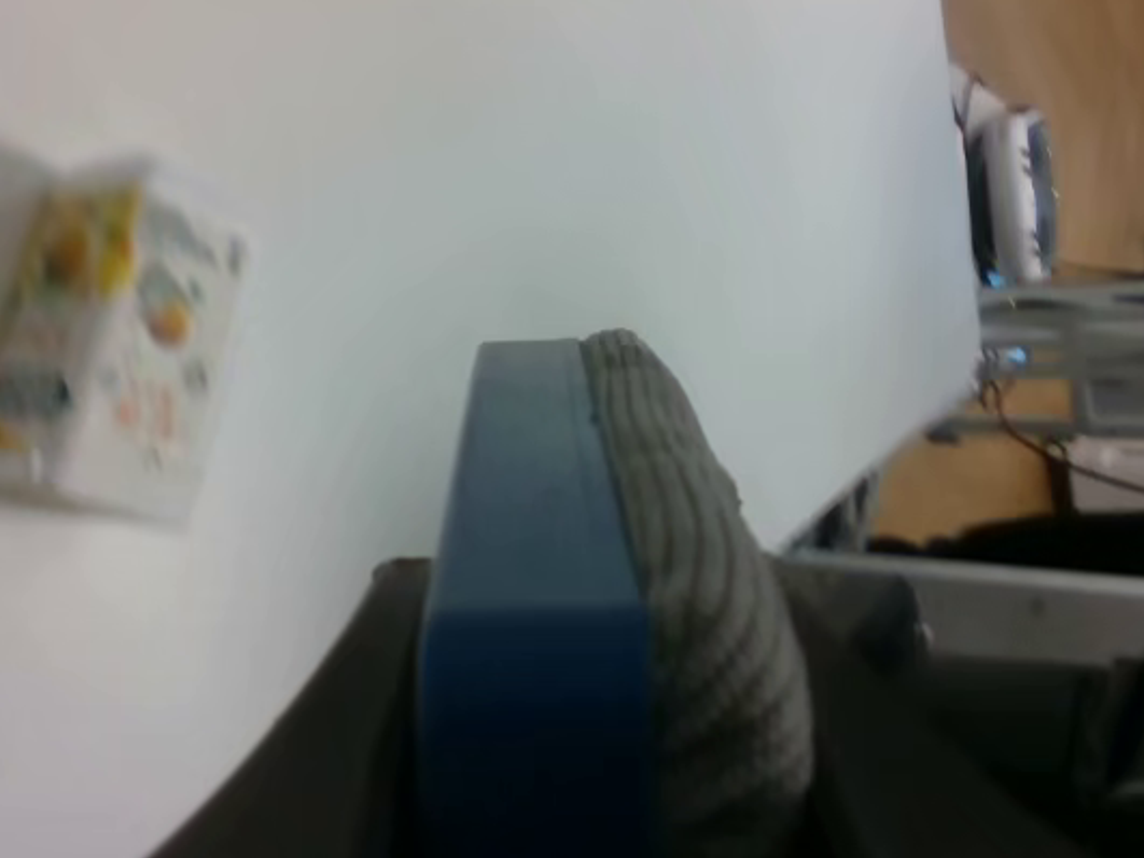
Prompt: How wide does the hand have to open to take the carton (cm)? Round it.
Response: 5 cm

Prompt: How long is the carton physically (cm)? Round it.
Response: 8 cm

